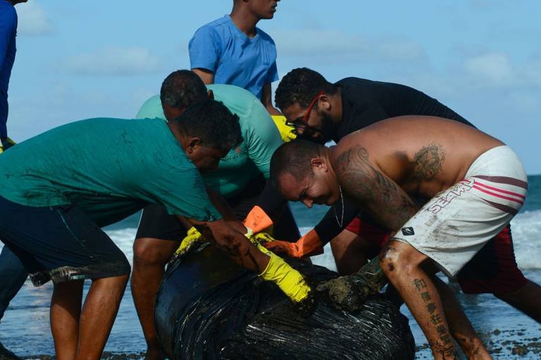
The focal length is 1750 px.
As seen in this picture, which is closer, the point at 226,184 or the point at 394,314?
the point at 394,314

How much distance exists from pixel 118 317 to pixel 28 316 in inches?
51.4

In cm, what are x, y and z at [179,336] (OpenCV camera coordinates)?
(-40, 69, 767)

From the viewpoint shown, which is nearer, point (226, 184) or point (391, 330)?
point (391, 330)

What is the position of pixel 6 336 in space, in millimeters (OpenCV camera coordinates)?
(-2054, 1213, 13574)

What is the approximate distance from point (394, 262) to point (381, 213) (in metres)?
0.31

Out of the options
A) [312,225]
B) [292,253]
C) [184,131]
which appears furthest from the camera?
[312,225]

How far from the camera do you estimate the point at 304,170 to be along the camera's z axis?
7.77 metres

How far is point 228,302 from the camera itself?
7.66 meters

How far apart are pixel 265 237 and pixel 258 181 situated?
1031 mm

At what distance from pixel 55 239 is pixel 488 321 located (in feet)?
22.1

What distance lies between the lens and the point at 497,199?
7613 millimetres

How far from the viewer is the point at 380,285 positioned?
769 cm

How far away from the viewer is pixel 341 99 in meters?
8.84

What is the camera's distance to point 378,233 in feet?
30.8

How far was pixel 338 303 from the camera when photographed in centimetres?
749

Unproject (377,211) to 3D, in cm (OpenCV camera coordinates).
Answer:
(47, 14, 770)

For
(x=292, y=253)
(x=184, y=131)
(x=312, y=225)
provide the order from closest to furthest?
(x=184, y=131), (x=292, y=253), (x=312, y=225)

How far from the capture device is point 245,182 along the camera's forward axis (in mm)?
9403

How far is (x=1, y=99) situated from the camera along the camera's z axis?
28.5 feet

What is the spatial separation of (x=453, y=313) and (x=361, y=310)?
3.60 ft

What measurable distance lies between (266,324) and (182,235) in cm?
181

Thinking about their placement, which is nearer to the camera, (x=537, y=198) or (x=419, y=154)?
(x=419, y=154)
